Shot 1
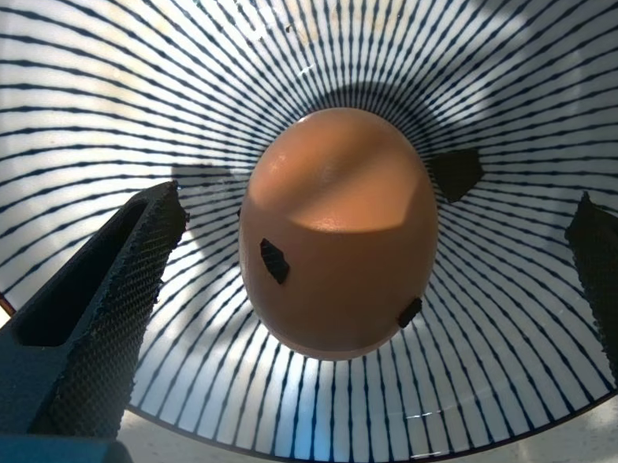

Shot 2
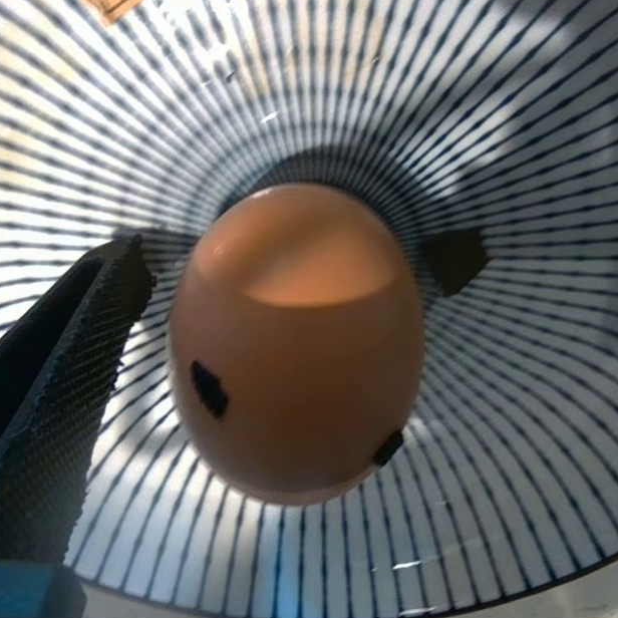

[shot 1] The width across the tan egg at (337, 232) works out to 42 mm.
